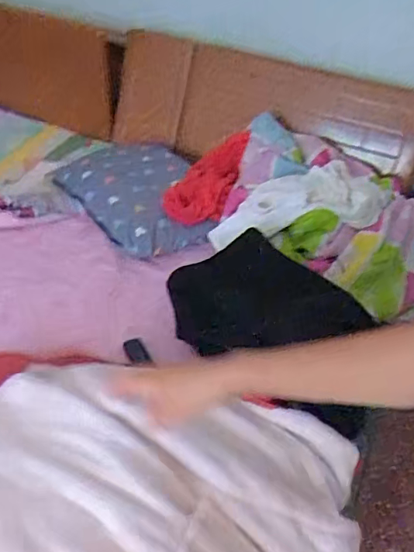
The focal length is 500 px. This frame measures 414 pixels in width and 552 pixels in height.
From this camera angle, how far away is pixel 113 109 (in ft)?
5.621

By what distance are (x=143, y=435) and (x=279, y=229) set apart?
57.8 centimetres

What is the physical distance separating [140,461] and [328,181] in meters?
0.857

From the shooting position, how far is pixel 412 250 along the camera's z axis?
1286mm

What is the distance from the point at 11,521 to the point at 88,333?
1.786 ft

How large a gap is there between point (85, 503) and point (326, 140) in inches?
44.38

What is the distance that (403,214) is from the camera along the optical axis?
50.06 inches

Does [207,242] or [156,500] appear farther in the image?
[207,242]

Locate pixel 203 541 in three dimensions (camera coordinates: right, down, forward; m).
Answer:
(-0.005, 0.382, 0.687)

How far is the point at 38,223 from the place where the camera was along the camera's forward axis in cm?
140.9

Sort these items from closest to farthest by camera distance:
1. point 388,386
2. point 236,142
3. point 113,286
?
point 388,386 → point 113,286 → point 236,142

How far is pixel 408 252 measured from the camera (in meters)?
1.280

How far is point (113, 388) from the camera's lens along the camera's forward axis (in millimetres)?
850

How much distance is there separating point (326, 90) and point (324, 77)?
1.49 inches

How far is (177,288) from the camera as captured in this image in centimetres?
107.6

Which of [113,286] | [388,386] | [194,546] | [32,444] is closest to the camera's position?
[388,386]

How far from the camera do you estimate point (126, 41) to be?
57.22 inches

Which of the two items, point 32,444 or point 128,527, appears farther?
point 32,444

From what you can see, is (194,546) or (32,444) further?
(32,444)

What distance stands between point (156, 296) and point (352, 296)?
1.525 feet

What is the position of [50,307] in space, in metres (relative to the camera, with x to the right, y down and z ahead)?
(-0.379, 0.077, 1.198)

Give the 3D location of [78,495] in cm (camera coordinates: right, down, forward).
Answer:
(-19.4, 33.1, 72.3)

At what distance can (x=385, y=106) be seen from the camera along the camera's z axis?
1436mm
